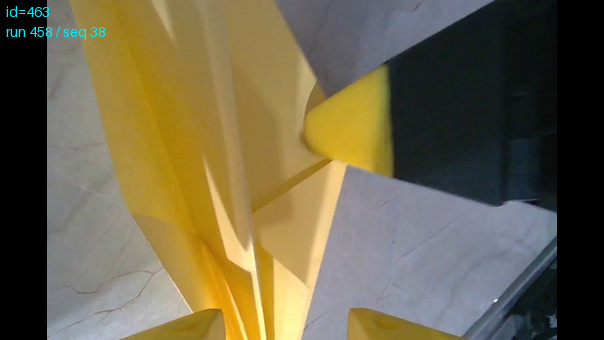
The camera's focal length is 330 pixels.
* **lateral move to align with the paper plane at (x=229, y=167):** 1.9cm left.
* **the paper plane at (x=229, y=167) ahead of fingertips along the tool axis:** 3.6cm.
